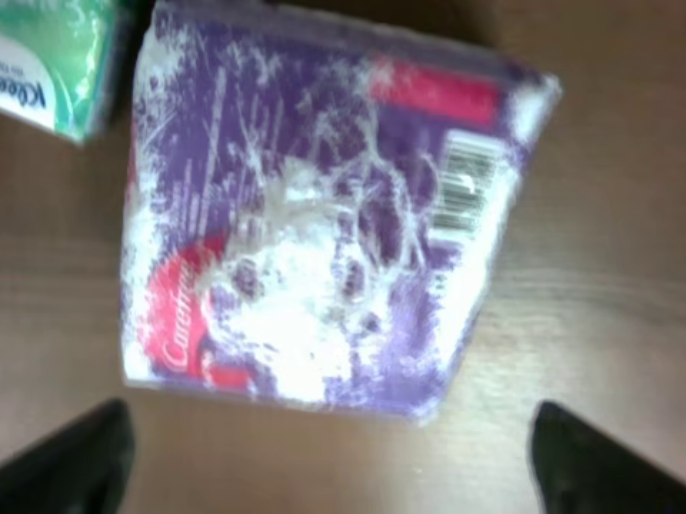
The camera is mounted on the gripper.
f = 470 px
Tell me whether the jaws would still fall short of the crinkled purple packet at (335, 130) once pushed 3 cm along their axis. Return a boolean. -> true
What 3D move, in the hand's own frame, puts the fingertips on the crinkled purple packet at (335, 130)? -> 0.1 cm right, then 4.9 cm up, then 6.1 cm forward
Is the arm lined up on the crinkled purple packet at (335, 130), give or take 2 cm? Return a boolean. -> false
